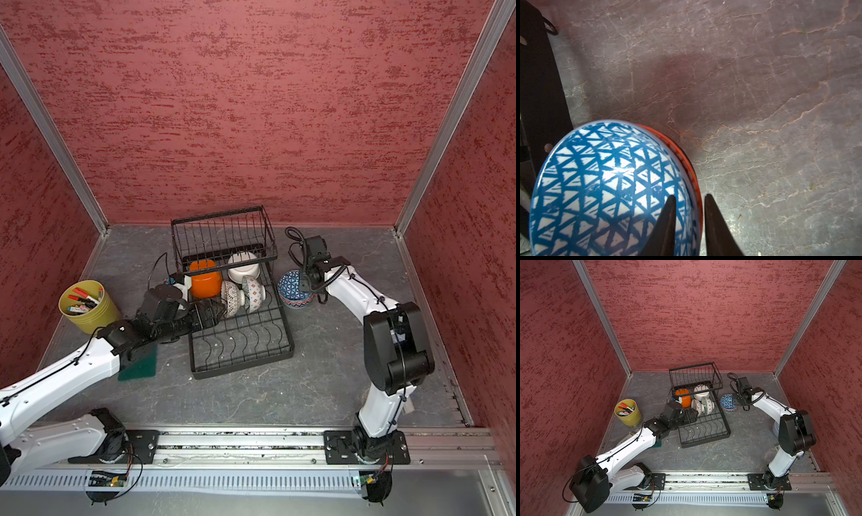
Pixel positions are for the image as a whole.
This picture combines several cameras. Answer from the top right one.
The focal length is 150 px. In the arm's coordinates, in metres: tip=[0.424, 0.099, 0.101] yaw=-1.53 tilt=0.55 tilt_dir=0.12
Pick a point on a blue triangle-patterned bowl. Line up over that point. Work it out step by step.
Blue triangle-patterned bowl: pixel (604, 185)
Spot straight below the gripper: (686, 204)
Gap right in the picture ≈ -0.069 m
Gap up in the picture ≈ 0.002 m
Picture right, in the arm's axes = (cos(yaw), sin(yaw)) = (cos(-1.53), sin(-1.53)) = (0.041, -0.999)
Picture up, in the arm's axes = (-sin(yaw), cos(yaw)) = (0.999, 0.041)
Move = gap right × picture right + gap up × picture up = -0.069 × (0.041, -0.999) + 0.002 × (0.999, 0.041) = (-0.001, 0.069) m
Goal = tip + move = (0.424, 0.099) + (-0.001, 0.069) = (0.423, 0.168) m
Length of the move = √((-0.001)² + 0.069²) = 0.069 m
Lined up already (within 0.02 m)? 0.069 ≥ 0.02, so no
